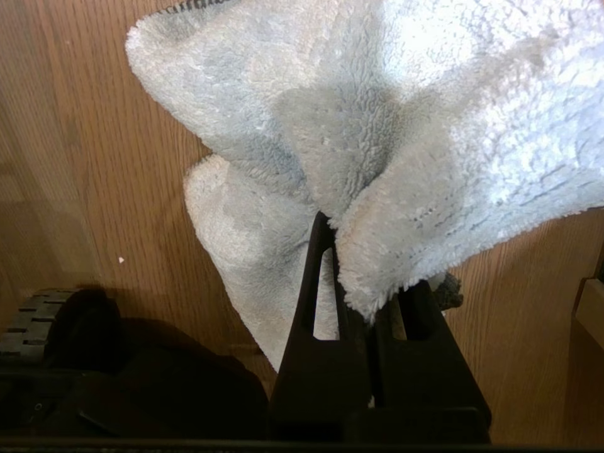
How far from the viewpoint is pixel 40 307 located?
0.44 metres

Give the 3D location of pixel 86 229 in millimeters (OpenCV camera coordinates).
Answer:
(-257, 4, 497)

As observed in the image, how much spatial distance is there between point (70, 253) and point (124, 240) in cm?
7.8

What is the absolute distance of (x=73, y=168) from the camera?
466 millimetres

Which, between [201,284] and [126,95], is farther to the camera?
[201,284]

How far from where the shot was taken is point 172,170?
450mm

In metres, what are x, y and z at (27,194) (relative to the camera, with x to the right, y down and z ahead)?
(-0.319, -0.037, 0.486)

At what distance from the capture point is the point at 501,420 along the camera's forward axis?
1.523 feet

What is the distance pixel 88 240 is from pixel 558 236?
0.51 meters

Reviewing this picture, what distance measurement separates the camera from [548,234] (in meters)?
0.36

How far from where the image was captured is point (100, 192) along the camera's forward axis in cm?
47.3

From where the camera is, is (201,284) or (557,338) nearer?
(557,338)

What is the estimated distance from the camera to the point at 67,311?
45.3 centimetres

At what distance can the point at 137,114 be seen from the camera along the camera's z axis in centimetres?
43.0

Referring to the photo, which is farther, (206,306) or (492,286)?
(206,306)

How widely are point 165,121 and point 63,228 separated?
0.20 metres

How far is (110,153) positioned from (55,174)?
7.6 centimetres

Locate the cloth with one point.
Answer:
[423,126]
